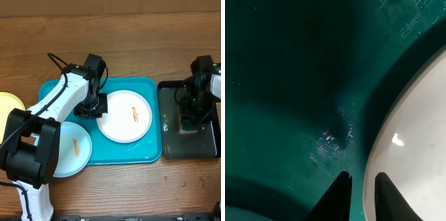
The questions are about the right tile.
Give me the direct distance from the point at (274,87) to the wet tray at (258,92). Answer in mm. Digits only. 8
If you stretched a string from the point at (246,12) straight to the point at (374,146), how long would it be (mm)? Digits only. 82
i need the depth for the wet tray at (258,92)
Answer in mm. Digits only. 94
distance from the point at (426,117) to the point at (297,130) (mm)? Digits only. 66
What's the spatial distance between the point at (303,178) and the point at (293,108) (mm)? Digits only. 45
